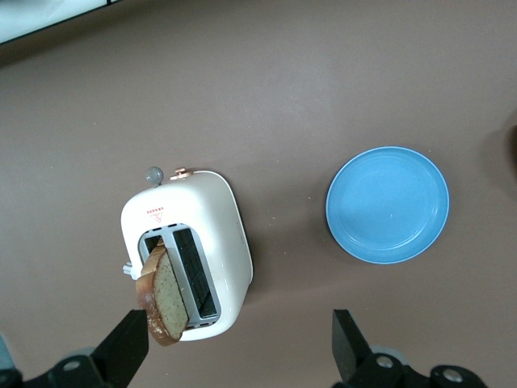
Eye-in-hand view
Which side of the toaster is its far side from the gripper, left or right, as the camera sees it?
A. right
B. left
B

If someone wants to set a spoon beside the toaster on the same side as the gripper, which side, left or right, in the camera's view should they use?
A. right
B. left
A

